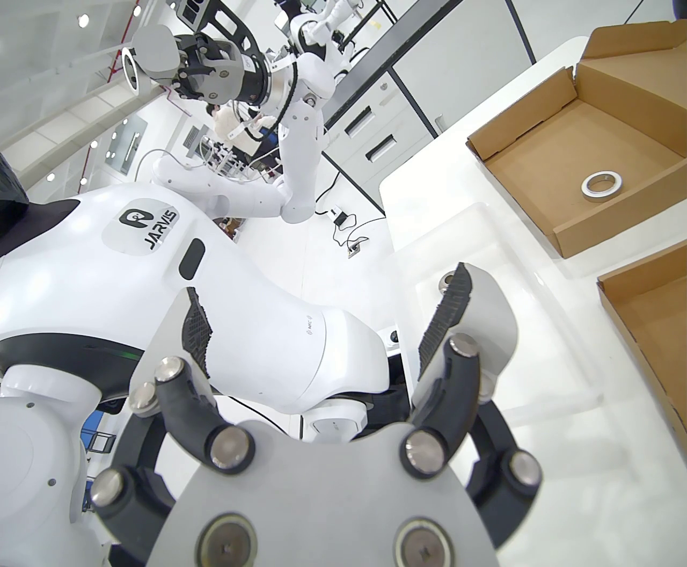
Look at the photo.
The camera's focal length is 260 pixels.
Estimate the true distance between pixel (x=385, y=79) and pixel (x=293, y=302).
roughly 0.775 metres

Guess how far pixel (x=385, y=79) is from the lens.
roughly 0.790 metres

which one closer to camera, pixel (x=578, y=45) or pixel (x=140, y=253)?
pixel (x=140, y=253)

For my depth test, please say which of pixel (x=101, y=173) and pixel (x=293, y=302) is the farther object.
pixel (x=101, y=173)

Guess how far pixel (x=52, y=417) is from the lens.
roughly 0.240 metres

I'd like the distance from the camera to pixel (x=591, y=494).
roughly 0.232 metres

What's the straight distance from pixel (x=140, y=253) over to pixel (x=578, y=45)?
roughly 0.937 metres

